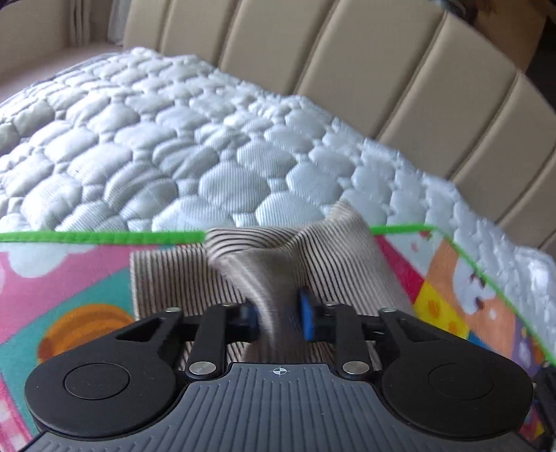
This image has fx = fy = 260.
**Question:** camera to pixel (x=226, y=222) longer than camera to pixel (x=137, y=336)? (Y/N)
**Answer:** Y

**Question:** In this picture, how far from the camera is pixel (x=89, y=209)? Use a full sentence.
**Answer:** From the look of it, pixel (x=89, y=209) is 19.3 centimetres from the camera.

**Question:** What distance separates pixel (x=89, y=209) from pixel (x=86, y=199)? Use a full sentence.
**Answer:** The direct distance between pixel (x=89, y=209) and pixel (x=86, y=199) works out to 1.6 centimetres.

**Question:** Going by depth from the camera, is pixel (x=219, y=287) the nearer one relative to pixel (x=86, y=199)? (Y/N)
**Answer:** Y

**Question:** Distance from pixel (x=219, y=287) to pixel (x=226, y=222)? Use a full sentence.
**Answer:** Measured point to point, pixel (x=226, y=222) and pixel (x=219, y=287) are 9.8 centimetres apart.

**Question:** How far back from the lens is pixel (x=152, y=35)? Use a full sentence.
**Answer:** The z-distance from the camera to pixel (x=152, y=35) is 46.8 centimetres.

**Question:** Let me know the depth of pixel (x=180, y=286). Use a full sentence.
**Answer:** In camera coordinates, pixel (x=180, y=286) has a depth of 15.2 centimetres.

